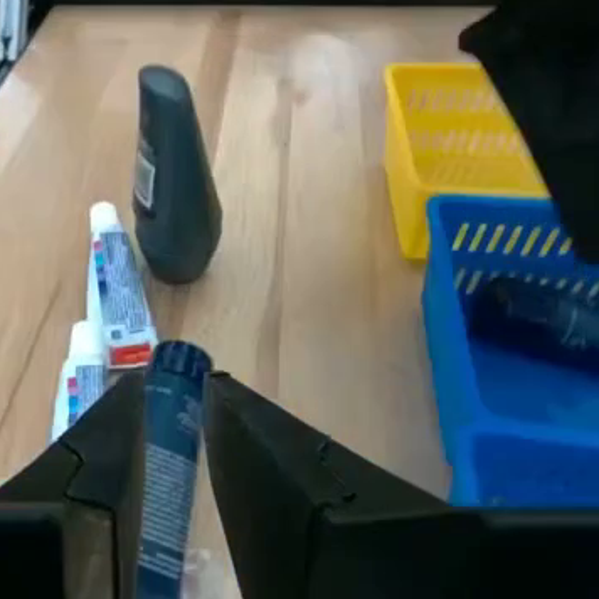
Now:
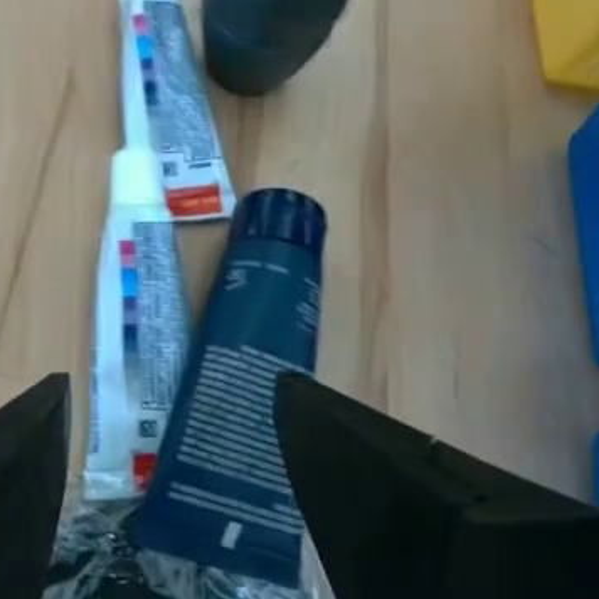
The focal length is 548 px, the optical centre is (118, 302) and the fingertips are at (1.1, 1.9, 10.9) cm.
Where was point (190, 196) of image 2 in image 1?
[130, 351]
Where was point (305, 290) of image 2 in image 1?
[184, 404]
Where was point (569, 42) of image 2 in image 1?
[407, 233]
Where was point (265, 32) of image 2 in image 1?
[173, 245]
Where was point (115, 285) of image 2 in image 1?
[64, 407]
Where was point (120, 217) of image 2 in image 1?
[71, 363]
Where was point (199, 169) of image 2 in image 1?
[136, 333]
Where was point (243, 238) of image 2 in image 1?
[152, 373]
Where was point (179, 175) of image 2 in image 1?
[122, 338]
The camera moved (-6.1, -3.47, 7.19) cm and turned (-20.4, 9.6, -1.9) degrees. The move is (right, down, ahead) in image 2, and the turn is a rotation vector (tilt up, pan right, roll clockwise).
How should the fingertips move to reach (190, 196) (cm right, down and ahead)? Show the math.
Same point in image 1: (130, 351)
Lens distortion: small
With the camera's turn undone = (130, 351) rotated by (20.4, -9.6, 1.9) degrees = (37, 150)
Parallax in x = 37 - 190 = -153 px
Pixels from centre = 37 - 118 = -81 px
Depth = (focal length * move right - pixels from centre * move ahead) / parallax = (548 * (-6.1) - (-81) * 7.19) / (-153) = (-3342.8 - (-582.39)) / (-153) = -2760.41 / (-153) = 18.0 cm
Right of the camera = (x - centre x) * depth / focal length = (190 - 118) * 18.0 / 548 = 2.4 cm
Down from the camera = (y - centre y) * depth / focal length = (196 - 302) * 18.0 / 548 = -3.5 cm
Offset = (right, down, depth) - fingertips = (2.4, -3.5, 18.0) - (1.1, 1.9, 10.9) = (1.3, -5.4, 7.1) cm
Is that point where the fingertips would close? no
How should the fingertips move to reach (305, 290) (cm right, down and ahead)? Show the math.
Same point in image 1: (184, 404)
Lens distortion: small
With the camera's turn undone = (184, 404) rotated by (20.4, -9.6, 1.9) degrees = (91, 207)
Parallax in x = 91 - 305 = -214 px
Pixels from centre = 91 - 118 = -27 px
Depth = (focal length * move right - pixels from centre * move ahead) / parallax = (548 * (-6.1) - (-27) * 7.19) / (-214) = (-3342.8 - (-194.13)) / (-214) = -3148.67 / (-214) = 14.7 cm
Right of the camera = (x - centre x) * depth / focal length = (305 - 118) * 14.7 / 548 = 5.0 cm
Down from the camera = (y - centre y) * depth / focal length = (290 - 302) * 14.7 / 548 = -0.3 cm
Offset = (right, down, depth) - fingertips = (5.0, -0.3, 14.7) - (1.1, 1.9, 10.9) = (3.9, -2.2, 3.8) cm
Is that point where the fingertips would close? no
